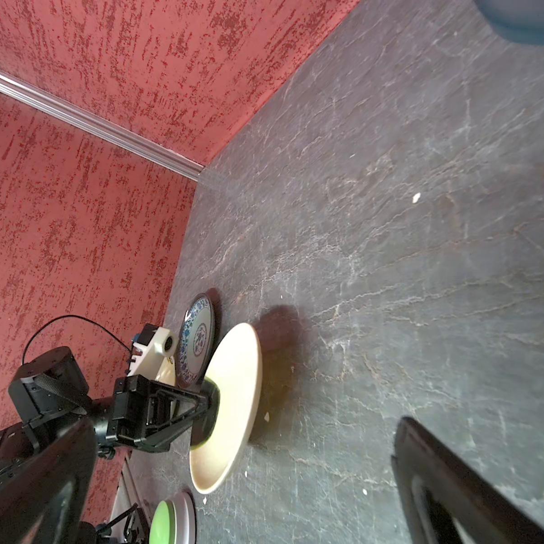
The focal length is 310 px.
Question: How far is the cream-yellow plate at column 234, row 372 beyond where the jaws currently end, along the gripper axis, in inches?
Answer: 8.1

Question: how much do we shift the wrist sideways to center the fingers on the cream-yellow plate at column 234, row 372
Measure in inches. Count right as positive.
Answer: -0.1

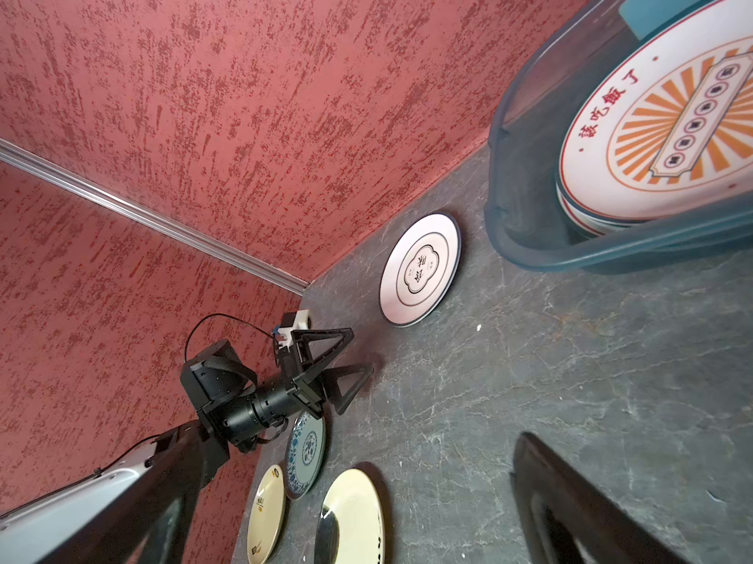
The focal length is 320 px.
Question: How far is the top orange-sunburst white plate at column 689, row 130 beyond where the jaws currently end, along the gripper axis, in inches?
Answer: 7.2

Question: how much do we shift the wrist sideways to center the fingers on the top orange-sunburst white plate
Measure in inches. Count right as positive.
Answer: 9.7

